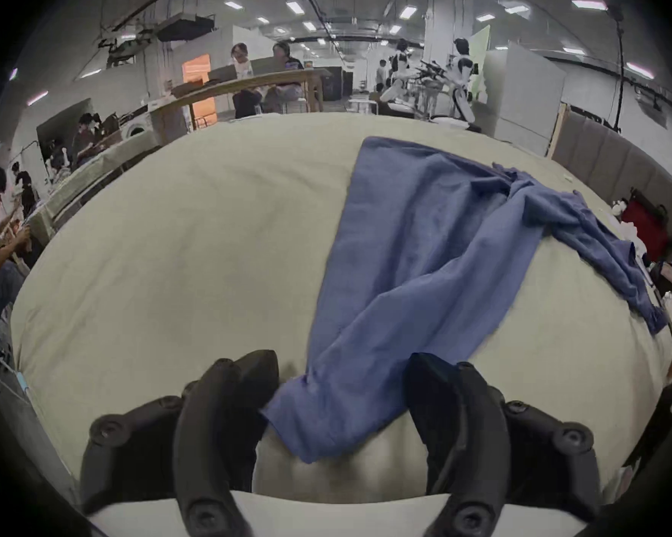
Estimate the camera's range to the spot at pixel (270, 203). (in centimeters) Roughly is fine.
22 centimeters from the camera.
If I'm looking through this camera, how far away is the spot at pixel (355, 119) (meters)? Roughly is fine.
The spot at pixel (355, 119) sits about 0.63 meters away.
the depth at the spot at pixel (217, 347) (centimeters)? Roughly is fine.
It's about 12 centimeters away.
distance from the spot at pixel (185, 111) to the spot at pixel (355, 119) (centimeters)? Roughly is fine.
approx 252 centimeters
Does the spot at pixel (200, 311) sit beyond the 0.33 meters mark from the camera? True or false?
false
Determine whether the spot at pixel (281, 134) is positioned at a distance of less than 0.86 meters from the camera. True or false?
true
